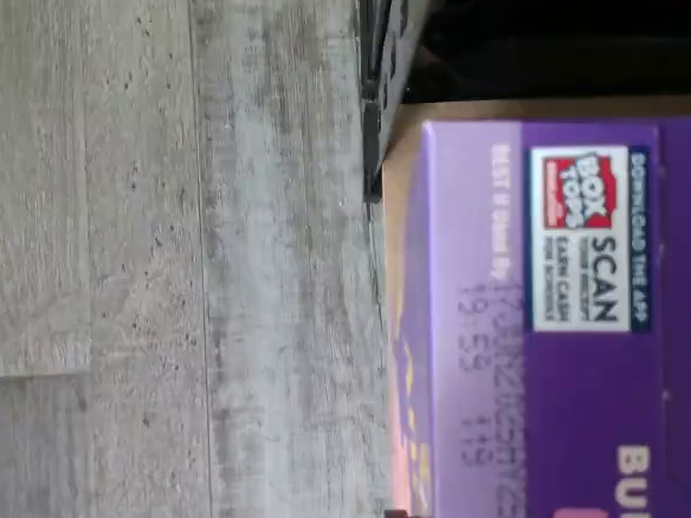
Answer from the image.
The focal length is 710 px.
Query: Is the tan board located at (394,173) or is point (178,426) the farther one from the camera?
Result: point (178,426)
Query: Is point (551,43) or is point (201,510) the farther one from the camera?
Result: point (201,510)
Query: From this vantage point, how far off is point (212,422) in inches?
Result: 14.3
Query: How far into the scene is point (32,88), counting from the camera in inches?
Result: 14.6
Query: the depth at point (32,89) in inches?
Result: 14.6
